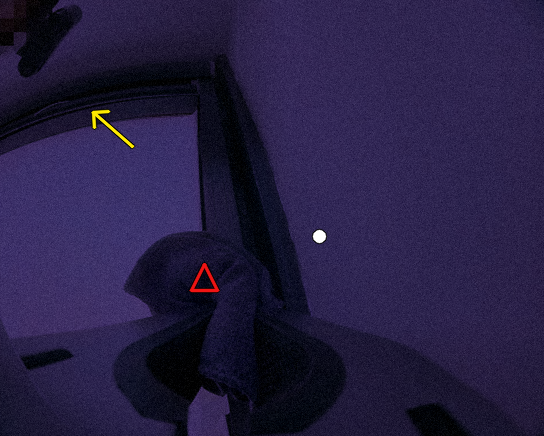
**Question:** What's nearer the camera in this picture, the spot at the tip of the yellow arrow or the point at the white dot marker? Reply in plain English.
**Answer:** Looking at the spot at the tip of the yellow arrow and the point at the white dot marker, the camera sits closer to the point at the white dot marker.

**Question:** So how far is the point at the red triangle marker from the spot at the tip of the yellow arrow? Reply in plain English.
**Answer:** A string stretched from the point at the red triangle marker to the spot at the tip of the yellow arrow would measure 0.475 metres.

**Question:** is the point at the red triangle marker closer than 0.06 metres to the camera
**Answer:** nope

